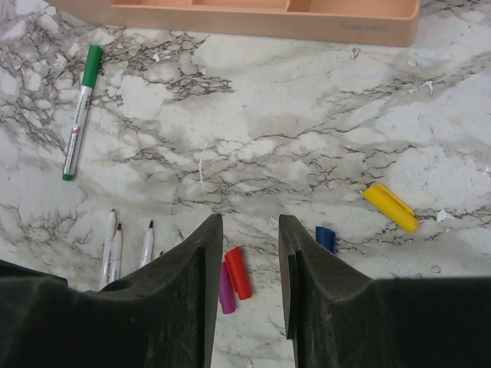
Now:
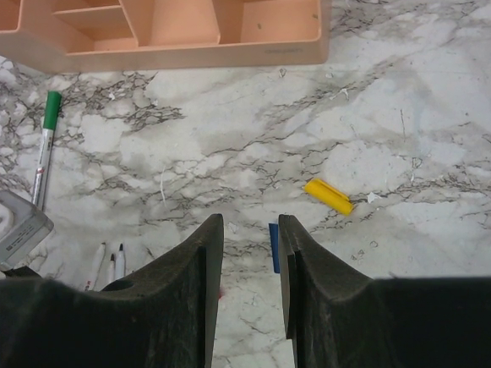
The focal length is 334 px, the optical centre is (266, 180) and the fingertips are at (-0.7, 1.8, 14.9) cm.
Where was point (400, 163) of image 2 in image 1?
[485, 181]
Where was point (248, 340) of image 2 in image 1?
[276, 345]
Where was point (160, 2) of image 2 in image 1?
out of view
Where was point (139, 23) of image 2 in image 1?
out of view
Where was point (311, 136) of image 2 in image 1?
[380, 133]
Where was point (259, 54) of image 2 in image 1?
[331, 28]
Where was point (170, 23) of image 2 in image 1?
out of view
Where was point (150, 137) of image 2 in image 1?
[194, 109]
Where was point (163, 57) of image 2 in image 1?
[218, 20]
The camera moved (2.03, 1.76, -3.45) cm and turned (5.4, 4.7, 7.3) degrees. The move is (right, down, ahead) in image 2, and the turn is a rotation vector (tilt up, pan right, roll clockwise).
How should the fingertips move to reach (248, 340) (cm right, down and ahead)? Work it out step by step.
Same point in image 1: (276, 345)
Lens distortion: small
With the camera's turn undone = (276, 345) rotated by (-5.4, -4.7, -7.3) degrees = (272, 385)
Disparity in y = 385 - 340 = 45 px
Pixels from centre = 385 - 180 = 205 px
Depth = (focal length · move down - pixels from centre · move ahead) / disparity = (334 · 1.76 - 205 · (-3.45)) / 45 = (587.84 - (-707.25)) / 45 = 1295.09 / 45 = 28.8 cm
Right of the camera ≈ -1.5 cm
Down from the camera ≈ 14.0 cm
From the fingertips = (right, down, depth) - fingertips = (-1.5, 14.0, 28.8) - (-0.7, 1.8, 14.9) = (-0.8, 12.2, 13.9) cm
If I closed now, would that point be between the fingertips? no
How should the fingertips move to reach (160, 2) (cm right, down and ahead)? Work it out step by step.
Same point in image 1: out of view, so can't triangulate
Estimated depth ≈ 30.5 cm
Right of the camera = (x - centre x) · depth / focal length = (160 - 266) · 30.5 / 334 = -9.7 cm
Down from the camera = (y - centre y) · depth / focal length = (2 - 180) · 30.5 / 334 = -16.3 cm
From the fingertips = (right, down, depth) - fingertips = (-9.7, -16.3, 30.5) - (-0.7, 1.8, 14.9) = (-9.0, -18.1, 15.6) cm
If I closed now, would that point be between the fingertips? no
